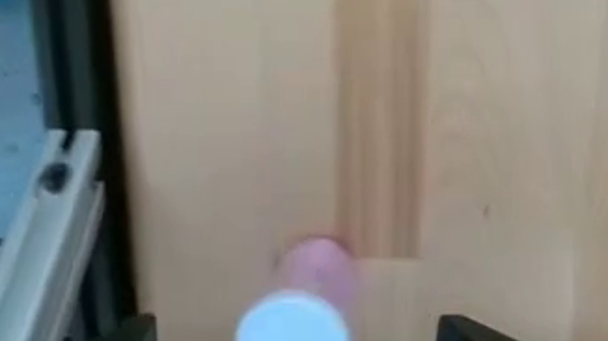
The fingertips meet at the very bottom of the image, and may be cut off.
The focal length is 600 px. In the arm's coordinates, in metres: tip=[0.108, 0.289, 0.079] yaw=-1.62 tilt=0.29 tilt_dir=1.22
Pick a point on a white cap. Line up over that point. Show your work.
White cap: pixel (291, 334)
Where the gripper would land: (362, 216)
Gap right in the picture ≈ -0.008 m
Gap up in the picture ≈ -0.011 m
Picture right, in the arm's axes = (cos(yaw), sin(yaw)) = (cos(-1.62), sin(-1.62)) = (-0.049, -0.999)
Picture up, in the arm's axes = (-sin(yaw), cos(yaw)) = (0.999, -0.049)
Move = gap right · picture right + gap up · picture up = -0.008 · (-0.049, -0.999) + (-0.011) · (0.999, -0.049) = (-0.011, 0.009) m
Target = tip + move = (0.108, 0.289) + (-0.011, 0.009) = (0.097, 0.298) m
Distance to move = √((-0.011)² + 0.009²) = 0.014 m
Already lined up (within 0.02 m)? 0.014 < 0.02, so yes
